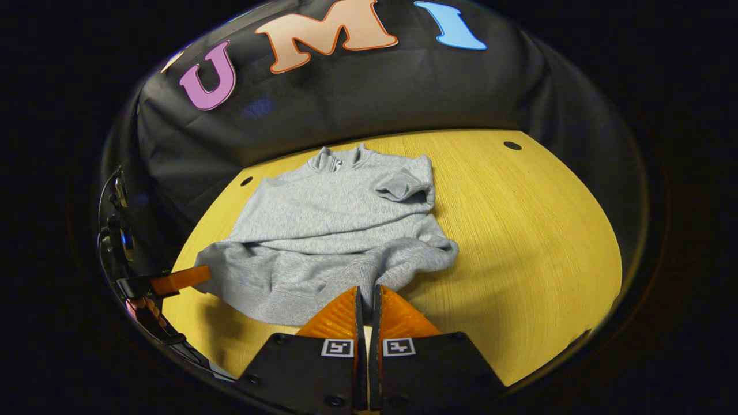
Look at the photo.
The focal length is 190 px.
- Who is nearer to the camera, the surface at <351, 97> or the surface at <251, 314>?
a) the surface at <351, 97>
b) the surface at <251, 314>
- b
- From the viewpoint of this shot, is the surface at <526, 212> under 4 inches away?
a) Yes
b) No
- b
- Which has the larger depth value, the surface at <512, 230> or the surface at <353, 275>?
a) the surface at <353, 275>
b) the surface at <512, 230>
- b
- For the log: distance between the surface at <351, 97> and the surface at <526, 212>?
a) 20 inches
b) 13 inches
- a
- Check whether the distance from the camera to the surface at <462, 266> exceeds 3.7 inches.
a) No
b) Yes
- b
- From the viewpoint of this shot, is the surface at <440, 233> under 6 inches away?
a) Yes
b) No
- b
